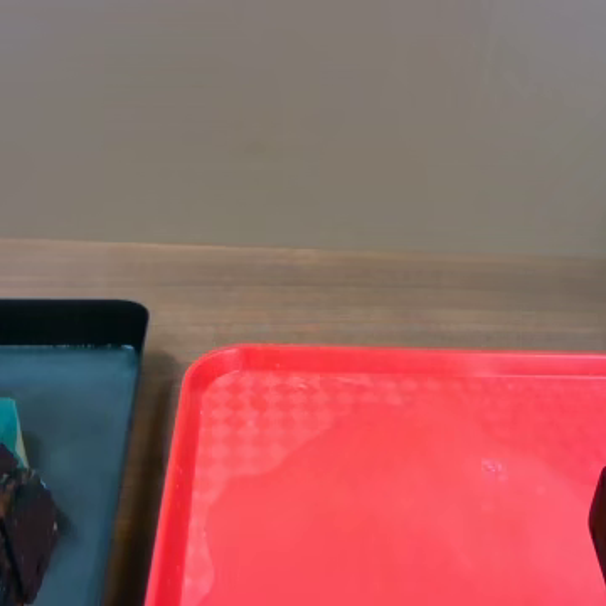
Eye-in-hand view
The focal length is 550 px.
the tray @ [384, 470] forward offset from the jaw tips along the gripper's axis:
7.3 in.
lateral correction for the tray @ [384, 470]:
Right.
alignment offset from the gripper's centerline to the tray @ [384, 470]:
Right: 1.5 in / down: 6.6 in.
